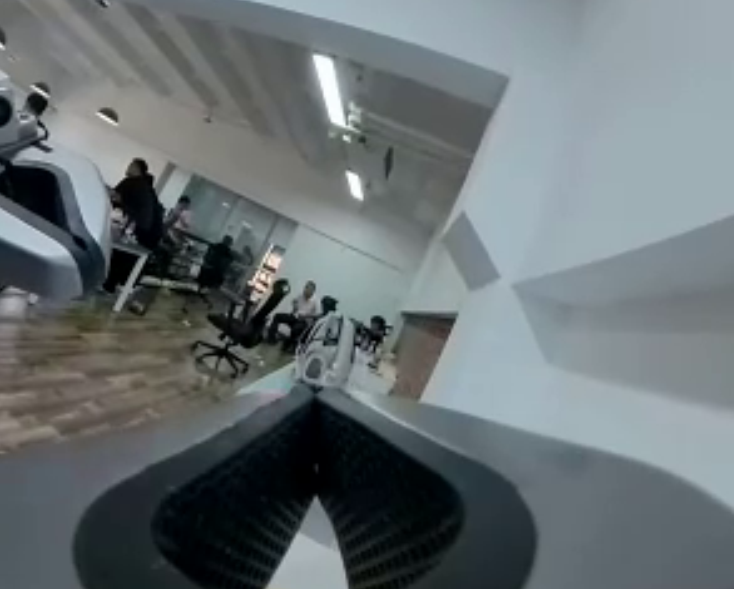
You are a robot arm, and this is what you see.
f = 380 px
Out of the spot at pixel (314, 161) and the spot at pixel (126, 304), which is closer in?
the spot at pixel (126, 304)
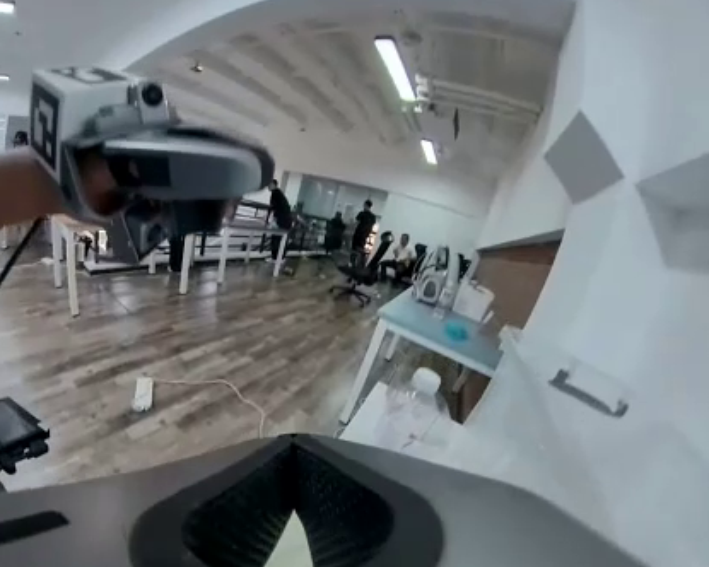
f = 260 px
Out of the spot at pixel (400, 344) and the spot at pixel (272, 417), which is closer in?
the spot at pixel (272, 417)
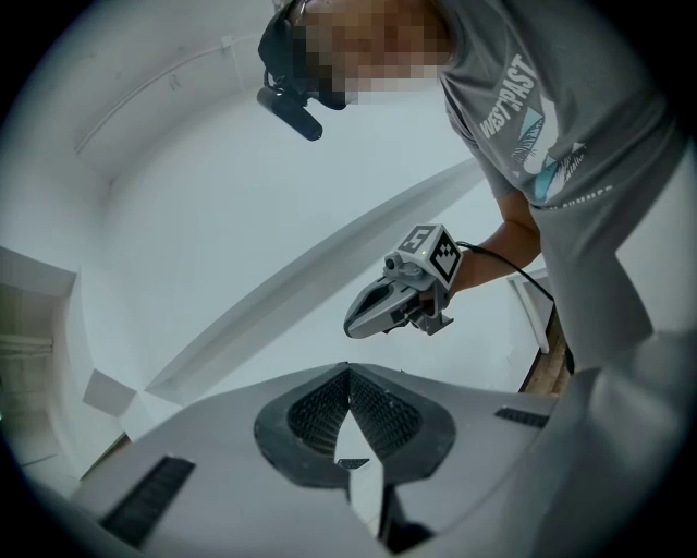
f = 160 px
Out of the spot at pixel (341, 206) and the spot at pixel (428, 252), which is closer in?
the spot at pixel (428, 252)
